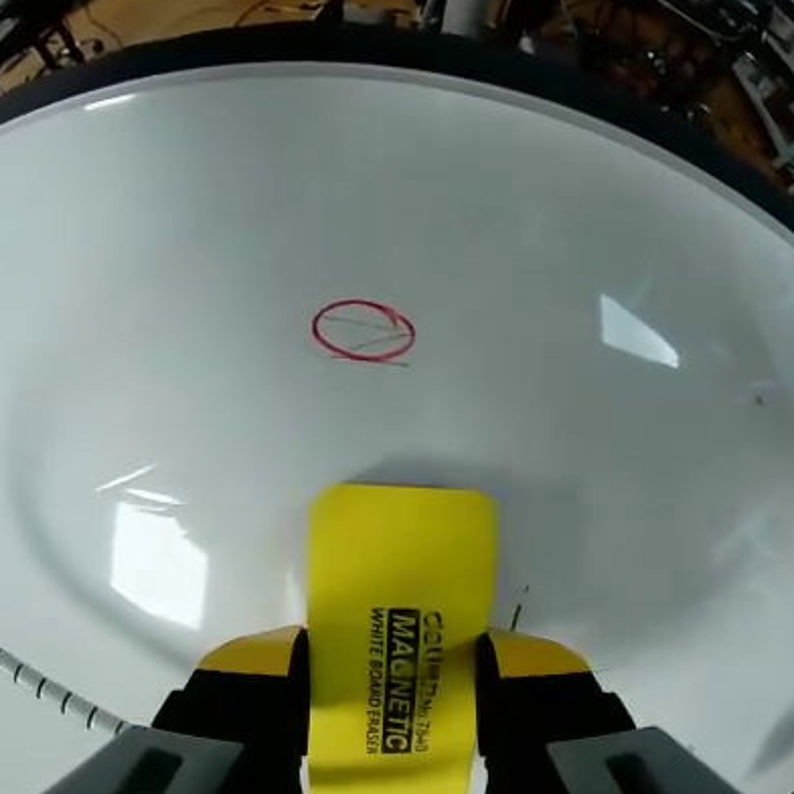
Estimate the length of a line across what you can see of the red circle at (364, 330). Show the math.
Physical span ≈ 3.4 cm
Endpoints: (312, 330), (414, 330)
Span in pixels = 414 − 312 = 102 px
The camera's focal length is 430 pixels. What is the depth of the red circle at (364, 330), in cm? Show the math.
Depth = focal length × physical span ÷ span in pixels = 430 × 3.4 ÷ 102 = 14.3 cm
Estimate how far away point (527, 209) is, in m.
0.148
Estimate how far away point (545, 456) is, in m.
0.140
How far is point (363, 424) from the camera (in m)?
0.137
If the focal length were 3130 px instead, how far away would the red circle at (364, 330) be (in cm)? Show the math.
Depth = focal length × physical span ÷ span in pixels = 3130 × 3.4 ÷ 102 = 104.3 cm
